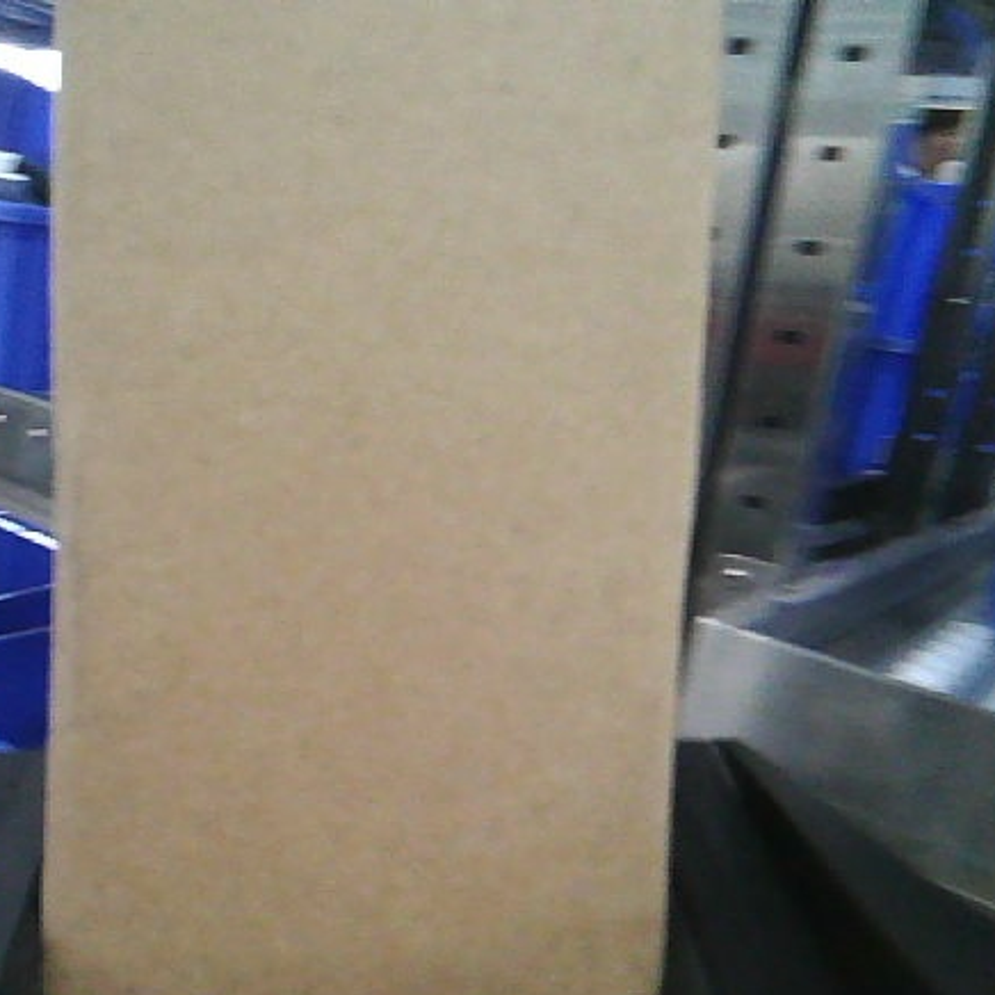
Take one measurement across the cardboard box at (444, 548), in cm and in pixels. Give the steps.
Real size ≈ 4.6 cm
Edges: (61, 542), (688, 552)
Size in pixels = sqrt((688 - 61)^2 + (552 - 542)^2) = 627 px
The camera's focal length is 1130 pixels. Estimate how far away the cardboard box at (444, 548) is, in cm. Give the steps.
Distance = focal length * real size / size in pixels = 1130 * 4.6 / 627 = 8.3 cm
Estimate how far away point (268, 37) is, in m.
0.080
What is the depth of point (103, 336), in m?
0.082
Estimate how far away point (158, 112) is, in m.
0.080
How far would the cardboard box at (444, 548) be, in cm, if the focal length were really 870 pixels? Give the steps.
Distance = focal length * real size / size in pixels = 870 * 4.6 / 627 = 6.4 cm
